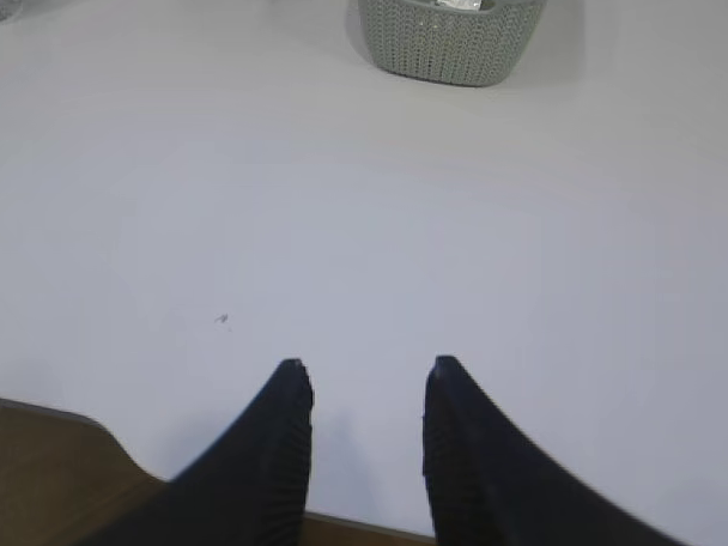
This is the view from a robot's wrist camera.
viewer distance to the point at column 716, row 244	41.0cm
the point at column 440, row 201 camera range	42.3cm
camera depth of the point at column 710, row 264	40.1cm
